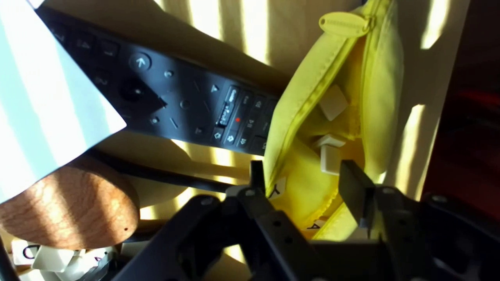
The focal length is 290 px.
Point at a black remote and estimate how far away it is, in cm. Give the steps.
Position in the image: (177, 102)
Edges: (131, 130), (161, 53)
Apparent size = sqrt((161 - 131)**2 + (130 - 53)**2) = 83 px
True size ~ 4.2 cm
Depth = focal length * true size / apparent size = 290 * 4.2 / 83 = 14.7 cm
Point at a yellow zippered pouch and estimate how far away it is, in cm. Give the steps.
Position in the image: (351, 63)
Edges: (279, 102), (394, 128)
Apparent size = sqrt((394 - 279)**2 + (128 - 102)**2) = 118 px
True size ~ 6.8 cm
Depth = focal length * true size / apparent size = 290 * 6.8 / 118 = 16.7 cm
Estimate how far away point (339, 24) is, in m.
0.144
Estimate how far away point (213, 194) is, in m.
0.209
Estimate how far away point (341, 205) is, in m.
0.191
